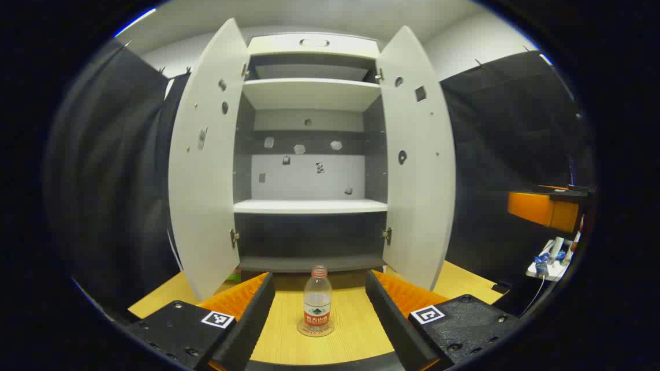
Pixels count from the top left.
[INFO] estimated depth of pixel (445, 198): 29.1 centimeters
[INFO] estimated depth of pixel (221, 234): 37.1 centimeters
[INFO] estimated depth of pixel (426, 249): 33.1 centimeters
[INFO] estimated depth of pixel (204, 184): 31.3 centimeters
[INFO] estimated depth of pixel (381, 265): 49.8 centimeters
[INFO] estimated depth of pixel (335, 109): 76.5 centimeters
